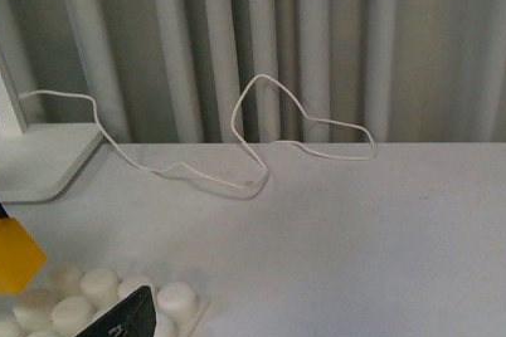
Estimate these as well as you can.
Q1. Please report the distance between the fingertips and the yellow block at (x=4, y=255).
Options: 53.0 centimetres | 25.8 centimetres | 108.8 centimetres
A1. 25.8 centimetres

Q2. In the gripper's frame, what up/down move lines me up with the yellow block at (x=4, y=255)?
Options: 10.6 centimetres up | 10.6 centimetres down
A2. 10.6 centimetres down

